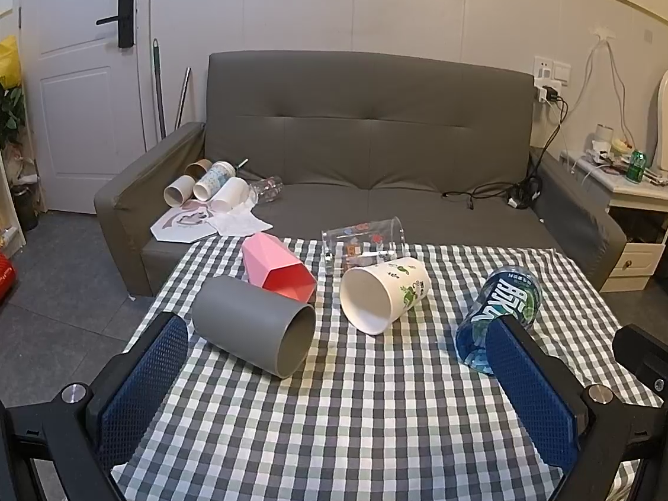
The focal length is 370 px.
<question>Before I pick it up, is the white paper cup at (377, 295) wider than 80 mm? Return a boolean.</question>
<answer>false</answer>
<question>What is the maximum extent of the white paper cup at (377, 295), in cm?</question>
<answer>approx. 9.7 cm</answer>
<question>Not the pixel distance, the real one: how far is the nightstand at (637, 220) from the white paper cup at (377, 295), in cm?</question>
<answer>approx. 145.5 cm</answer>
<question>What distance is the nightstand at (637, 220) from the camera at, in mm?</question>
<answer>approx. 1143 mm</answer>
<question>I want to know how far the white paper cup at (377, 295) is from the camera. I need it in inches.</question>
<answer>approx. 14.2 in</answer>
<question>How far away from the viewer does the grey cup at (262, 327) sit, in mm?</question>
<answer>approx. 287 mm</answer>
